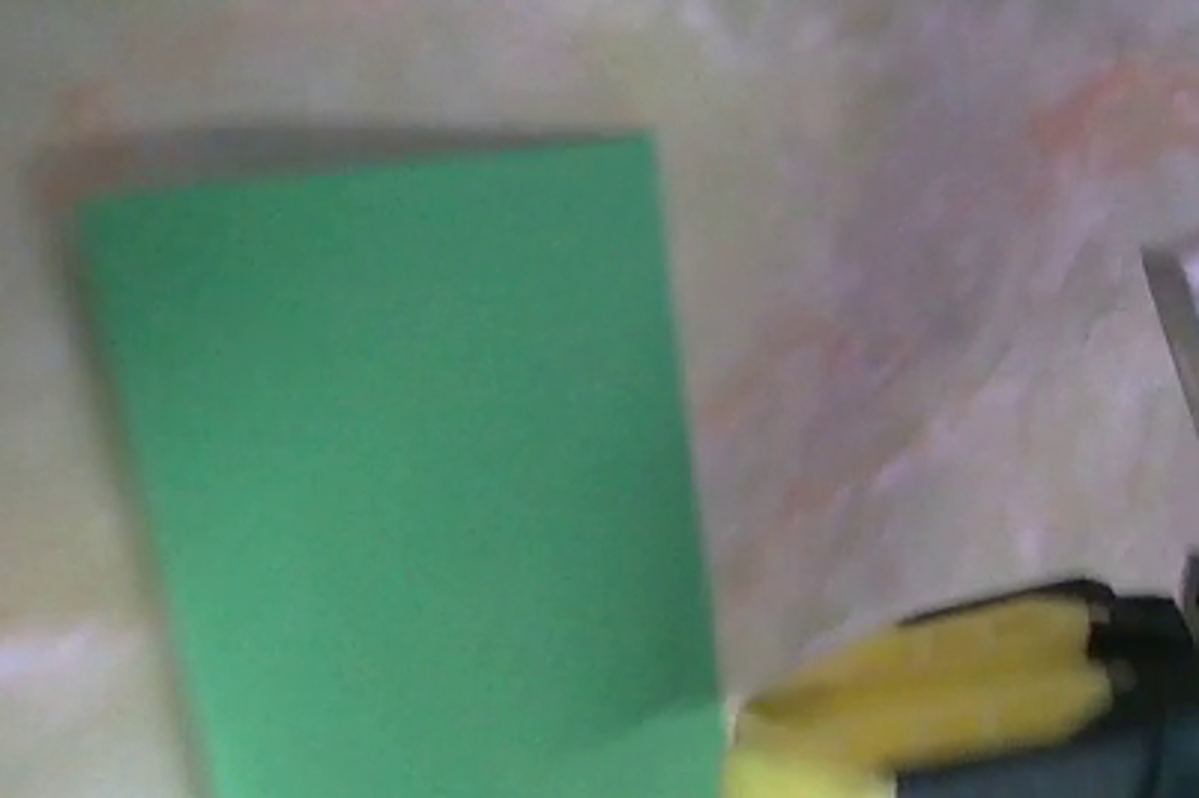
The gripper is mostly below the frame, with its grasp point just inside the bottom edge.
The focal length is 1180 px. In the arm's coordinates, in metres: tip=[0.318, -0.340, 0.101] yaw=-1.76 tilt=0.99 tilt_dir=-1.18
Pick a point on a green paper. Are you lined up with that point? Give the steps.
Green paper: pixel (384, 506)
Spot straight below the gripper: (226, 631)
Gap right in the image: about 0.023 m
Gap up in the image: about 0.014 m
Image right, in the arm's axes = (cos(yaw), sin(yaw)) = (cos(-1.76), sin(-1.76)) = (-0.188, -0.982)
Image up, in the arm's axes = (-sin(yaw), cos(yaw)) = (0.982, -0.188)
Move = gap right * image right + gap up * image up = 0.023 * (-0.188, -0.982) + 0.014 * (0.982, -0.188) = (0.009, -0.025) m
New position = tip + move = (0.318, -0.340) + (0.009, -0.025) = (0.327, -0.365) m
Length of the move = sqrt(0.009^2 + (-0.025)^2) = 0.027 m
Lined up (within 0.02 m)? 0.027 >= 0.02, so no
